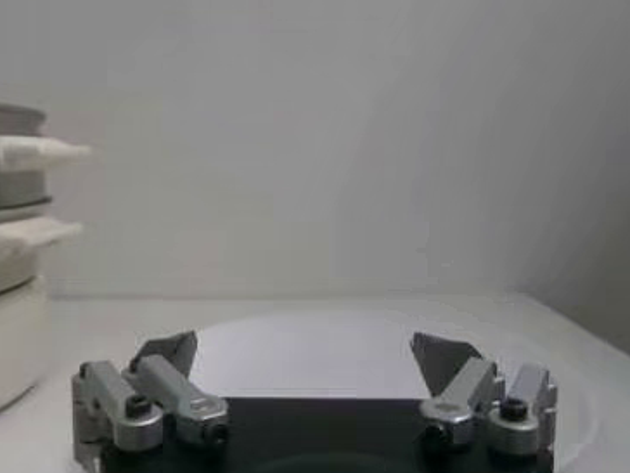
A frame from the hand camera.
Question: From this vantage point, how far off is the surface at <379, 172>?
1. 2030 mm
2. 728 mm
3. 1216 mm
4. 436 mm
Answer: 2

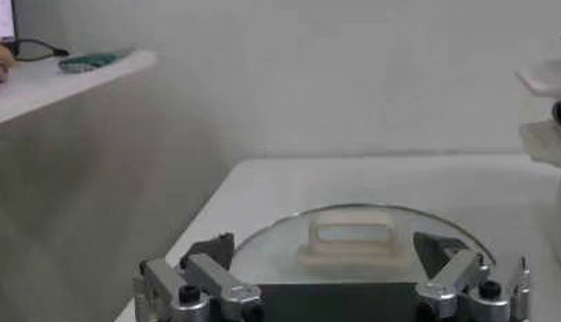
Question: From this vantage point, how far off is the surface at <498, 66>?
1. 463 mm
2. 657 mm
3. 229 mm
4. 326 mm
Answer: 2

